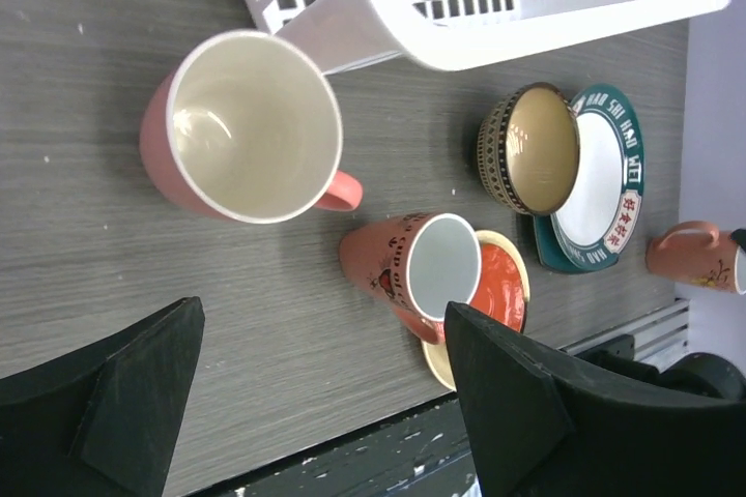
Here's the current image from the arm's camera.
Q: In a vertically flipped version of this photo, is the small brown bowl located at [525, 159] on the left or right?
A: right
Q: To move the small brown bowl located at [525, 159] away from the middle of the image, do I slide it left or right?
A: right
